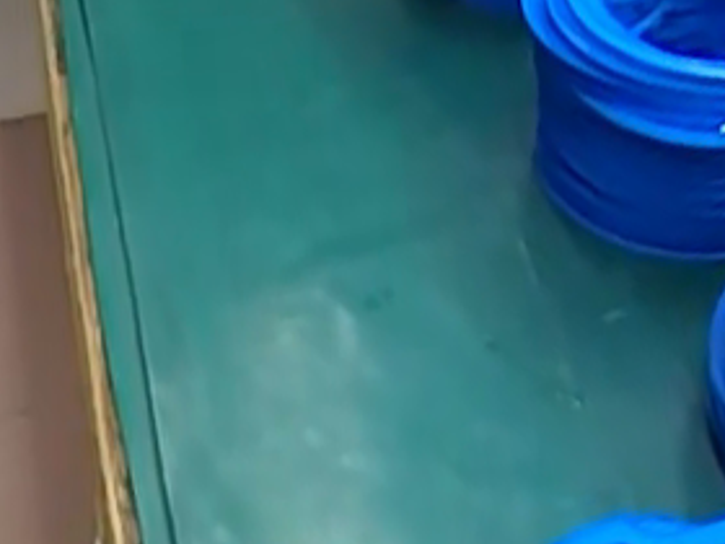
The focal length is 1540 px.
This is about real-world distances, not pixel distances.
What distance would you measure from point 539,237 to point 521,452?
88 mm

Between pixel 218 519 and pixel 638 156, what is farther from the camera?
pixel 638 156

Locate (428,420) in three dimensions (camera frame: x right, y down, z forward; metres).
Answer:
(0.018, 0.040, 0.417)

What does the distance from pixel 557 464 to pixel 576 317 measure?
0.055m

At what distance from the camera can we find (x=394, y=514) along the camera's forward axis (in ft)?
1.294

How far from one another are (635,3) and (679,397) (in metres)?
0.137

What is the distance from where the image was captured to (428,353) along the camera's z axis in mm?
434

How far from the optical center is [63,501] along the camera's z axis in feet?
4.336

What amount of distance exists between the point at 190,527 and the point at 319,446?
0.135ft

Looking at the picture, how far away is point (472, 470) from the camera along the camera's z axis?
0.407 m

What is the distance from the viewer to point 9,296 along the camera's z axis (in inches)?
59.03

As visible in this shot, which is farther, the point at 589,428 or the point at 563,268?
the point at 563,268

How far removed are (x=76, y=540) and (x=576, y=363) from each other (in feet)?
2.968

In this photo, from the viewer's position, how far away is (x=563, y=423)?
1.366ft

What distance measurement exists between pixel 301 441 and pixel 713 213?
13.1 centimetres

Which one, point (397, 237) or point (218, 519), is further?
point (397, 237)

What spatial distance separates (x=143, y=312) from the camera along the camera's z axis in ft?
1.492

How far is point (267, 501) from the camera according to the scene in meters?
0.397

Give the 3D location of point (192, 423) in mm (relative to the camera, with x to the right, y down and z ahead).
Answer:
(-46, 41, 418)

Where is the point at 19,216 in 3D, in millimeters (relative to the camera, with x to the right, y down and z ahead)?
(-347, -56, 1556)

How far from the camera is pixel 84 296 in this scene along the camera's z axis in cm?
45.7
